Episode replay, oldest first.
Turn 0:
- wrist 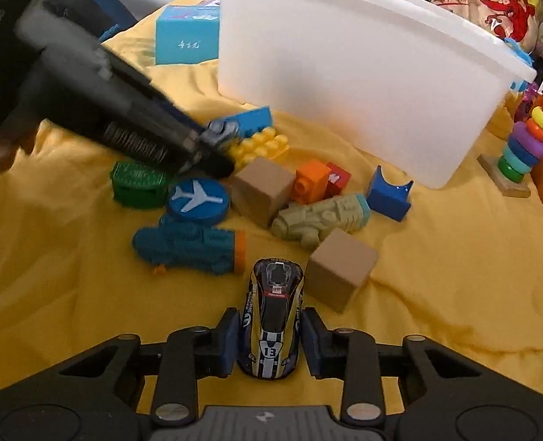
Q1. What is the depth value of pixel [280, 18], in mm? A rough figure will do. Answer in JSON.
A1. {"answer_mm": 228}

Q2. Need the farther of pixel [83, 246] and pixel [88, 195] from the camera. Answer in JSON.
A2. {"answer": "pixel [88, 195]"}

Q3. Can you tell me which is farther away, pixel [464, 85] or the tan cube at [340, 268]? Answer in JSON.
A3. {"answer": "pixel [464, 85]"}

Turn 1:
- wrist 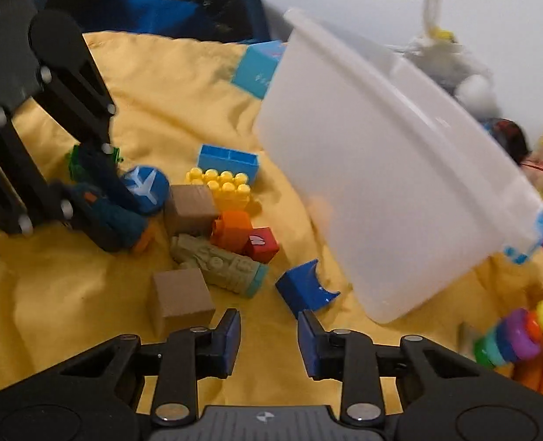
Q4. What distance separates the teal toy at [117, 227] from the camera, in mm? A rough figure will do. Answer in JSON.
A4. {"answer_mm": 182}

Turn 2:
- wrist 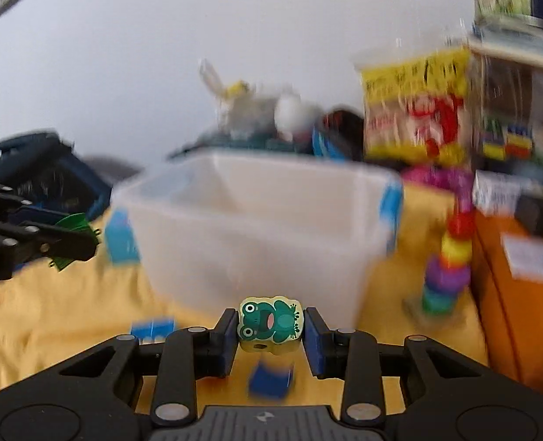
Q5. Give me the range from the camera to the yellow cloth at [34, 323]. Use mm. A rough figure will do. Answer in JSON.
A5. {"answer_mm": 310}

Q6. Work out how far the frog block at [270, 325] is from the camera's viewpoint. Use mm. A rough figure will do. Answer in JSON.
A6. {"answer_mm": 134}

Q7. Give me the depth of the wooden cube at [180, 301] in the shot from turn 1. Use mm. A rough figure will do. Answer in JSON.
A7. {"answer_mm": 162}

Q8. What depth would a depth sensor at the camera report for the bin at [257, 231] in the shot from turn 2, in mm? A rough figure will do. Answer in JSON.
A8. {"answer_mm": 242}

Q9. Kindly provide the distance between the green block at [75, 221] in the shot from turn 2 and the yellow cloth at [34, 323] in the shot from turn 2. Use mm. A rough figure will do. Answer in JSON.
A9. {"answer_mm": 237}

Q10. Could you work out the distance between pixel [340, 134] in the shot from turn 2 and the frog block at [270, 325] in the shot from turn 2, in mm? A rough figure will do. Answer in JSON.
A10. {"answer_mm": 540}

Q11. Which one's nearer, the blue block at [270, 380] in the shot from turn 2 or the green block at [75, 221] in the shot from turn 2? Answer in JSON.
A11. {"answer": "green block"}

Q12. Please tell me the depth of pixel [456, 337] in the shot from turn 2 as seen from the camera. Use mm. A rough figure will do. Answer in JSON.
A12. {"answer_mm": 300}

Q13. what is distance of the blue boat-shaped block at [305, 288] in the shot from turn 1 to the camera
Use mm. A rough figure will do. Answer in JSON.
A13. {"answer_mm": 219}

